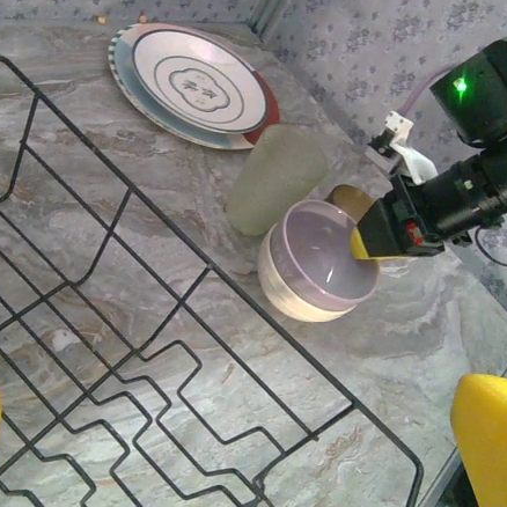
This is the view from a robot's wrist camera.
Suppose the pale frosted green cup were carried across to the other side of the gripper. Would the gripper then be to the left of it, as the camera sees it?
no
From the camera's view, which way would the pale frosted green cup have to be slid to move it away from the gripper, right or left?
right
